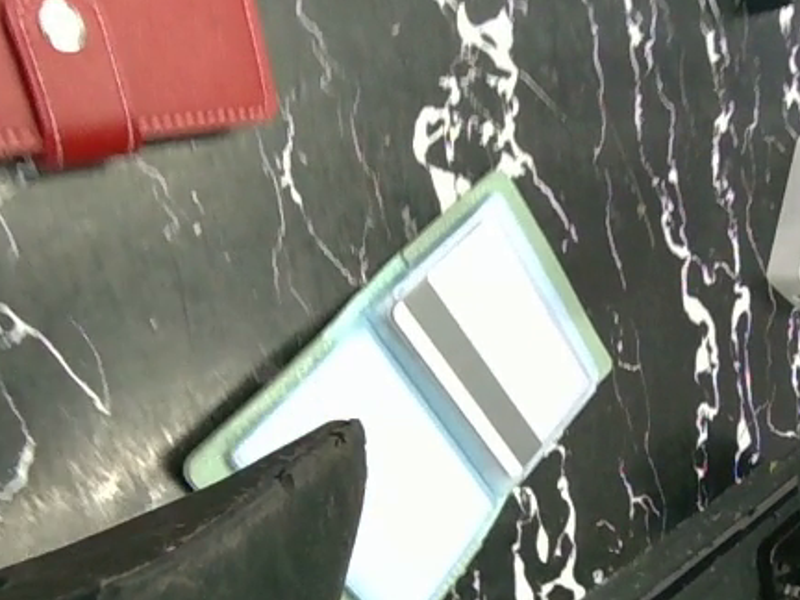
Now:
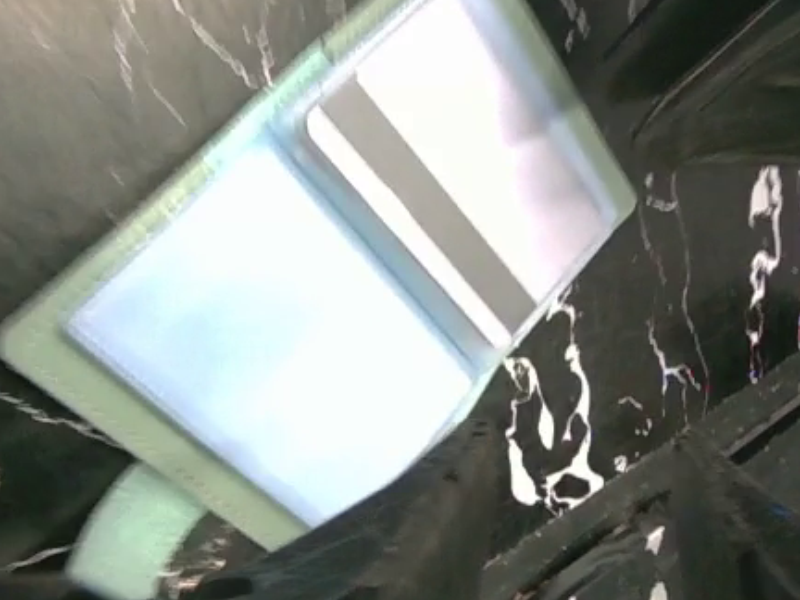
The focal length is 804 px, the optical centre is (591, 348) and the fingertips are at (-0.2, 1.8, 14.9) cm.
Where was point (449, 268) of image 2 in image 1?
[482, 417]
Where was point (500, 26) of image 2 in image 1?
[522, 240]
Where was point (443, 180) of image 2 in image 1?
[481, 352]
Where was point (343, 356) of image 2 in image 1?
[405, 484]
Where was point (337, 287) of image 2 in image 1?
[404, 431]
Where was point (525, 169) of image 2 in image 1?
[536, 341]
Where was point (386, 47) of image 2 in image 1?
[449, 257]
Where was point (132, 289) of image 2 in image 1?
[274, 431]
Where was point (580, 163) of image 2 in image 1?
[573, 337]
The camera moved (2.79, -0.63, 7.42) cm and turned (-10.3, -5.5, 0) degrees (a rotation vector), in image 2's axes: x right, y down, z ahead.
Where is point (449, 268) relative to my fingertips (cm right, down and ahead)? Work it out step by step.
In image 1: (482, 417)
Lens distortion: small
Without the rotation = (482, 417) rotated by (10.3, 5.5, 0) degrees = (560, 272)
Disparity in x = 560 - 449 = 111 px
Pixels from centre = 560 - 591 = -31 px
Depth = (focal length * move right - pixels from centre * move ahead) / disparity = (804 * 2.79 - (-31) * 7.42) / 111 = (2243.16 - (-230.02)) / 111 = 2473.18 / 111 = 22.3 cm
Right of the camera = (x - centre x) * depth / focal length = (449 - 591) * 22.3 / 804 = -3.9 cm
Down from the camera = (y - centre y) * depth / focal length = (268 - 348) * 22.3 / 804 = -2.2 cm
Offset = (right, down, depth) - fingertips = (-3.9, -2.2, 22.3) - (-0.2, 1.8, 14.9) = (-3.7, -4.0, 7.4) cm
Between the fingers? no
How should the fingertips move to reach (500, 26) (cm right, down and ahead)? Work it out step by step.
In image 1: (522, 240)
Lens distortion: small
Without the rotation = (522, 240) rotated by (10.3, 5.5, 0) degrees = (598, 88)
Disparity in x = 598 - 500 = 98 px
Pixels from centre = 598 - 591 = 7 px
Depth = (focal length * move right - pixels from centre * move ahead) / disparity = (804 * 2.79 - 7 * 7.42) / 98 = (2243.16 - 51.94) / 98 = 2191.22 / 98 = 22.4 cm
Right of the camera = (x - centre x) * depth / focal length = (500 - 591) * 22.4 / 804 = -2.5 cm
Down from the camera = (y - centre y) * depth / focal length = (26 - 348) * 22.4 / 804 = -9.0 cm
Offset = (right, down, depth) - fingertips = (-2.5, -9.0, 22.4) - (-0.2, 1.8, 14.9) = (-2.3, -10.8, 7.5) cm
Between the fingers? no
